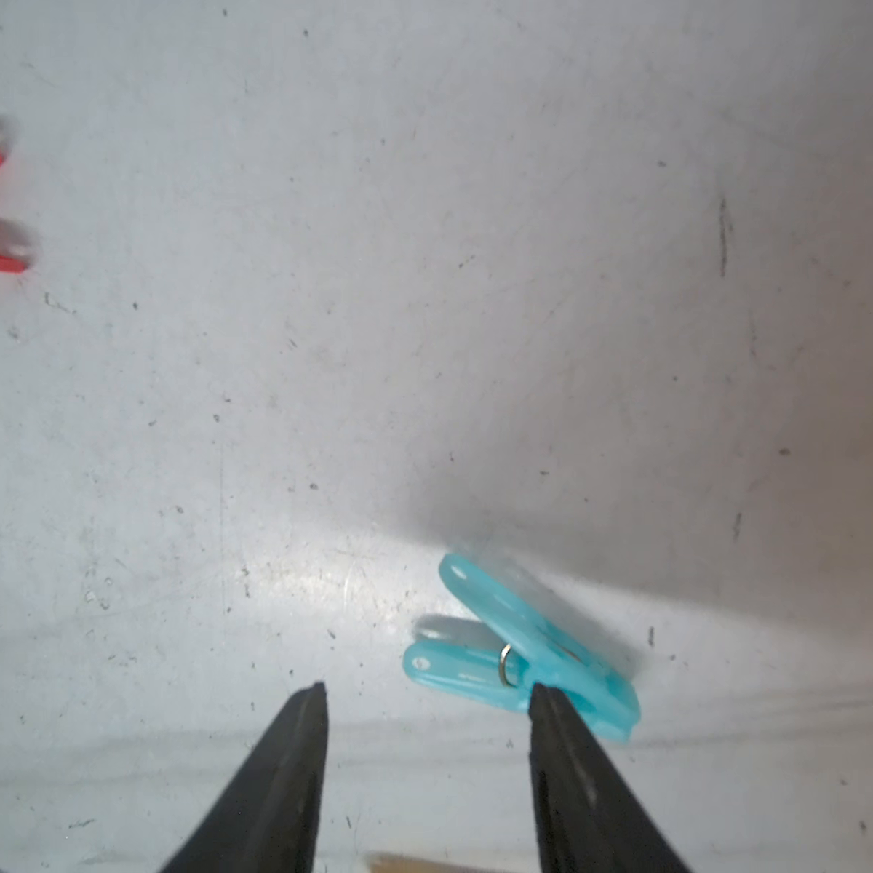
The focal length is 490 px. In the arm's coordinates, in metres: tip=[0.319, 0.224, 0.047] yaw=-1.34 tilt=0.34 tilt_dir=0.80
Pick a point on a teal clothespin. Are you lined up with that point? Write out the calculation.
Teal clothespin: pixel (534, 659)
Spot straight below the gripper: (457, 623)
Error right in the picture: about 0.019 m
Error up in the picture: about -0.003 m
Picture right, in the arm's axes = (cos(yaw), sin(yaw)) = (cos(-1.34), sin(-1.34)) = (0.229, -0.973)
Picture up, in the arm's axes = (-sin(yaw), cos(yaw)) = (0.973, 0.229)
Move = error right * picture right + error up * picture up = 0.019 * (0.229, -0.973) + (-0.003) * (0.973, 0.229) = (0.001, -0.019) m
Goal = tip + move = (0.319, 0.224) + (0.001, -0.019) = (0.320, 0.205) m
Distance to move = sqrt(0.001^2 + (-0.019)^2) = 0.019 m
Lined up (within 0.02 m)? 0.019 < 0.02, so yes
